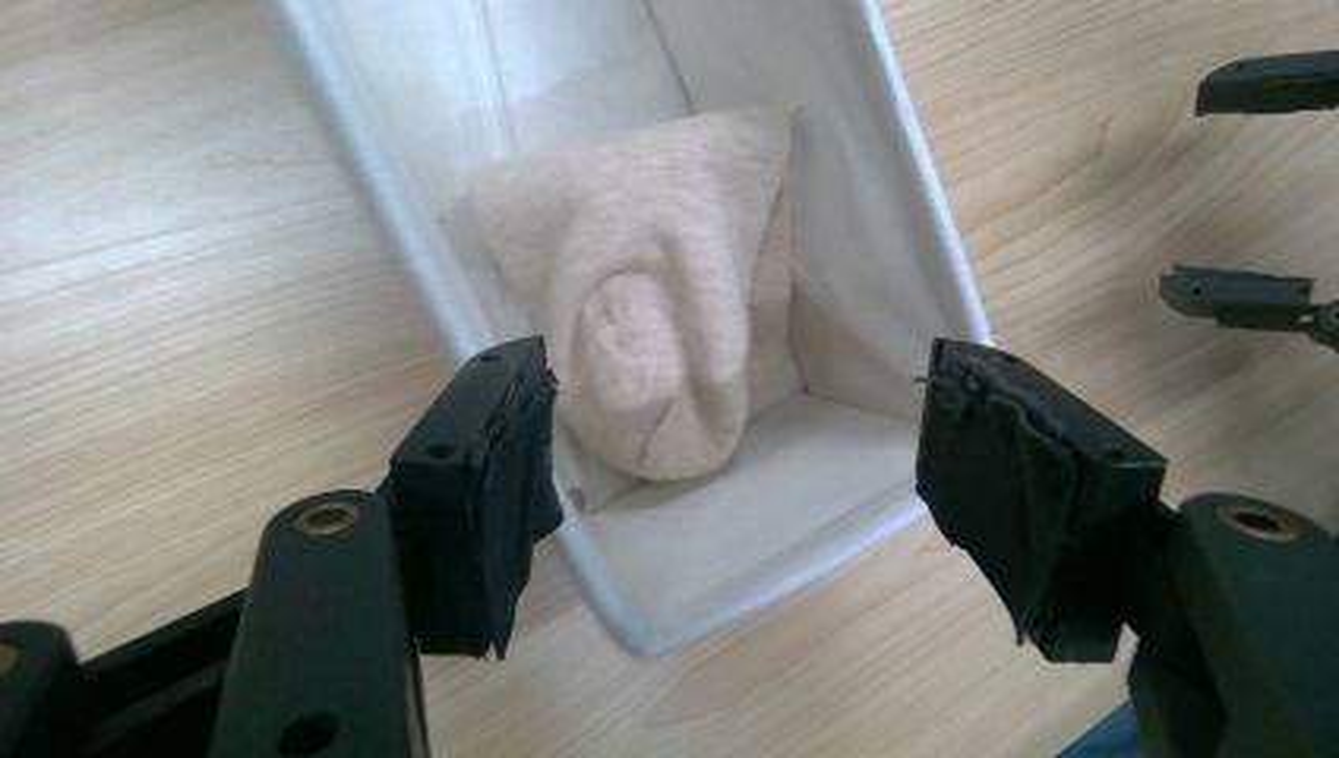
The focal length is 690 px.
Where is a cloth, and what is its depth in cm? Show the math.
Position in the image: (633, 225)
Edges: (625, 136), (703, 471)
Apparent size = √((703 − 625)² + (471 − 136)²) = 344 px
Actual size ≈ 9.9 cm
Distance = focal length × actual size ÷ apparent size = 690 × 9.9 ÷ 344 = 19.9 cm
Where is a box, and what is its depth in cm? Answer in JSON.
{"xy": [462, 83], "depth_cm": 20.7}
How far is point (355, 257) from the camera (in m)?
0.203
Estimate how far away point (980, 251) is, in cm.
27.9
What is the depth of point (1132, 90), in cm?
29.9
